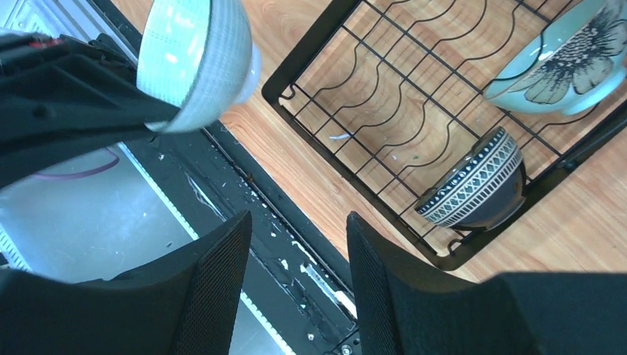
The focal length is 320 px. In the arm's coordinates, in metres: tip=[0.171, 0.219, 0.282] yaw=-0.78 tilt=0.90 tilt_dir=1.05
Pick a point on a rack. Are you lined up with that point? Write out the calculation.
Rack: at (381, 78)
Going straight down, the gripper lands at: (367, 191)
Error right in the picture ≈ 0.013 m
Error up in the picture ≈ 0.140 m
Picture right, in the arm's axes = (cos(yaw), sin(yaw)) = (cos(-0.78), sin(-0.78)) = (0.711, -0.703)
Picture up, in the arm's axes = (-sin(yaw), cos(yaw)) = (0.703, 0.711)
Move = error right · picture right + error up · picture up = 0.013 · (0.711, -0.703) + 0.140 · (0.703, 0.711) = (0.108, 0.090) m
New position = tip + move = (0.171, 0.219) + (0.108, 0.090) = (0.279, 0.309) m
Distance to move = √(0.108² + 0.090²) = 0.141 m
Lined up (within 0.02 m)? 0.141 ≥ 0.02, so no
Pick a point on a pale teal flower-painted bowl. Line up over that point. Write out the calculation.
Pale teal flower-painted bowl: at (577, 73)
Going straight down, the gripper lands at: (367, 191)
Error right in the picture ≈ 0.170 m
Error up in the picture ≈ 0.097 m
Picture right, in the arm's axes = (cos(yaw), sin(yaw)) = (cos(-0.78), sin(-0.78)) = (0.711, -0.703)
Picture up, in the arm's axes = (-sin(yaw), cos(yaw)) = (0.703, 0.711)
Move = error right · picture right + error up · picture up = 0.170 · (0.711, -0.703) + 0.097 · (0.703, 0.711) = (0.189, -0.051) m
New position = tip + move = (0.171, 0.219) + (0.189, -0.051) = (0.360, 0.168) m
Distance to move = √(0.189² + (-0.051)²) = 0.196 m
Already lined up (within 0.02 m)? 0.196 ≥ 0.02, so no
